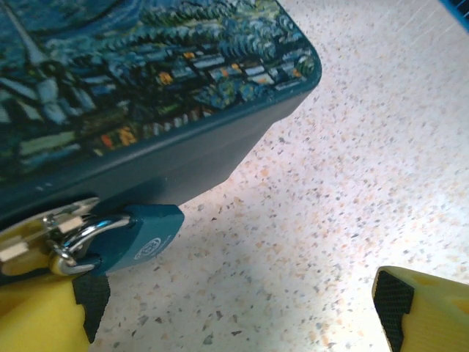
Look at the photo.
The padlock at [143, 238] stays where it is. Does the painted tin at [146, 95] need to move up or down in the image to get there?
down
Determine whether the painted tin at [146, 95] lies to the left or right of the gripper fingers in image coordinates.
left
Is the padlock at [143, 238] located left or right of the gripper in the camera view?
left
